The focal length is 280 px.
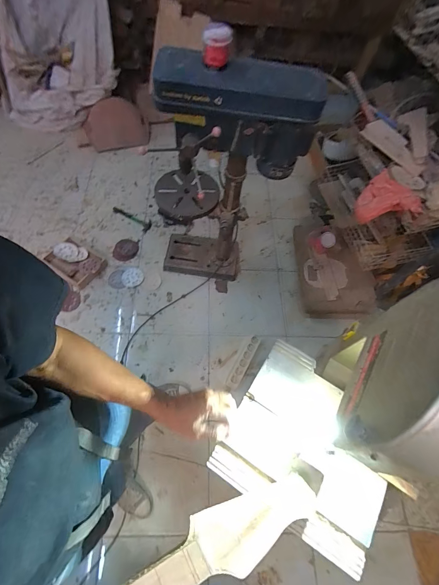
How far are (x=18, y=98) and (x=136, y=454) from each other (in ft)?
7.487

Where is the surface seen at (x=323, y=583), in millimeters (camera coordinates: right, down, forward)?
(366, 1024, 1004)

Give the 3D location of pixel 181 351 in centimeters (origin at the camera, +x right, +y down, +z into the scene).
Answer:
(-18.9, 28.4, 137.1)

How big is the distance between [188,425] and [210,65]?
0.891 metres

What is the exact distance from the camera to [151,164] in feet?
6.245

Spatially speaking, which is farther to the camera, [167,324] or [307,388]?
[167,324]

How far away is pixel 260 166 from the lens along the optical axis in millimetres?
1026

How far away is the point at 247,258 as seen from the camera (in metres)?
1.649

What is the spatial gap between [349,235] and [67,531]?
4.281ft

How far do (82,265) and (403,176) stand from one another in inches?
56.88

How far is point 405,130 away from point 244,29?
1795 mm

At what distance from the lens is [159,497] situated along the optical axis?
3.589 ft

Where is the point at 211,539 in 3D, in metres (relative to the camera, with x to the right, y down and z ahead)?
(-0.014, 0.407, 0.464)

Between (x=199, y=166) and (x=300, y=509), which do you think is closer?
(x=300, y=509)

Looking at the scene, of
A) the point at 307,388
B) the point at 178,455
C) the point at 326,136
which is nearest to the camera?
the point at 307,388

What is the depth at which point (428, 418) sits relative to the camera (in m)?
0.280

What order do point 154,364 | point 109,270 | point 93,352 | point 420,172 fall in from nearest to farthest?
point 93,352
point 420,172
point 154,364
point 109,270

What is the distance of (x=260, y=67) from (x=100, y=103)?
5.202ft

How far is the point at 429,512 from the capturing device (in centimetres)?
119.3

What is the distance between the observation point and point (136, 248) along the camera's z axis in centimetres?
159.8

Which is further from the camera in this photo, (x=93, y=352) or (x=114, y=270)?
(x=114, y=270)

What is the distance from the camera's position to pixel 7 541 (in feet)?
0.781

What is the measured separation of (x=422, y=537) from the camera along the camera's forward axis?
1.108 meters
